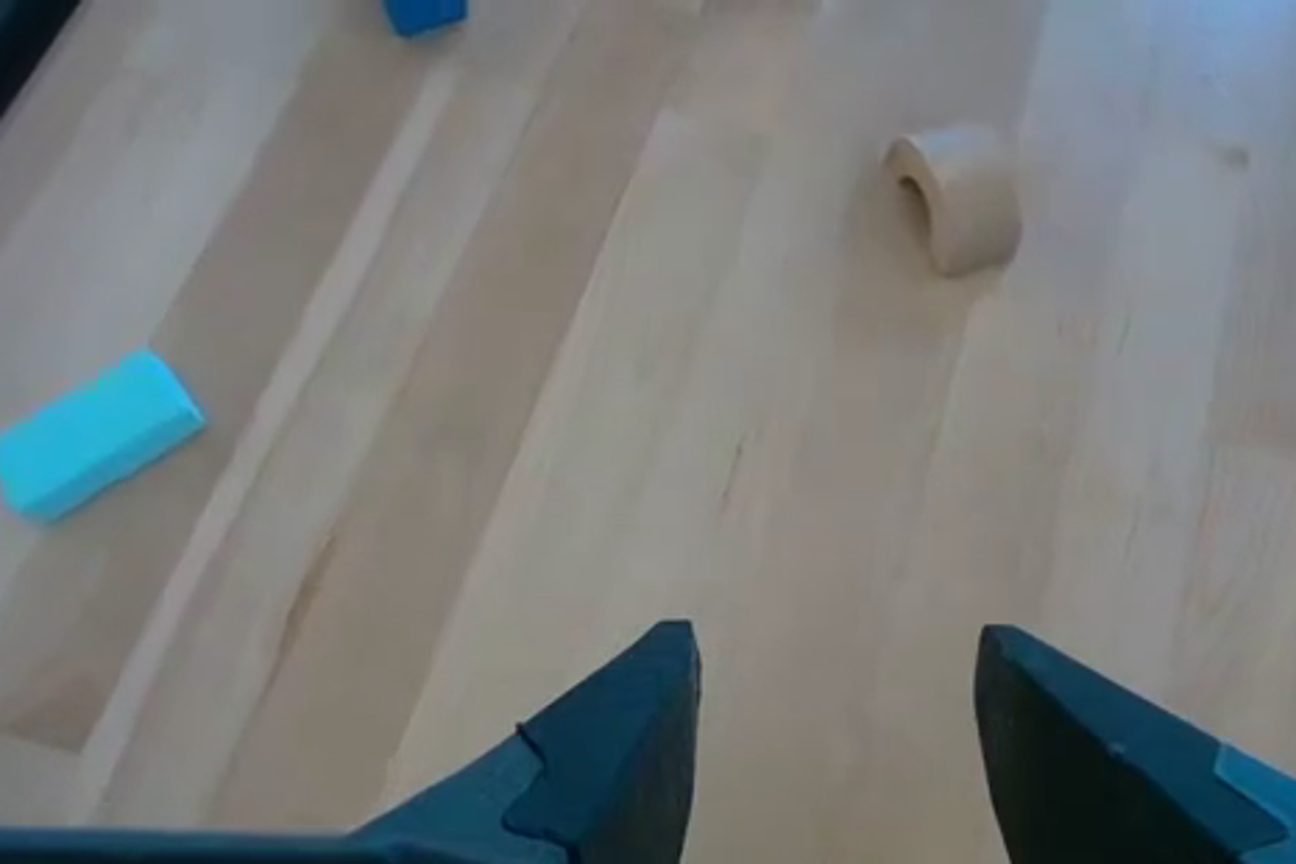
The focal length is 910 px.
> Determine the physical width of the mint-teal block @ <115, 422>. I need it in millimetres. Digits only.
33
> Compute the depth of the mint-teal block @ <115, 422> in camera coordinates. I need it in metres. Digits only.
0.302
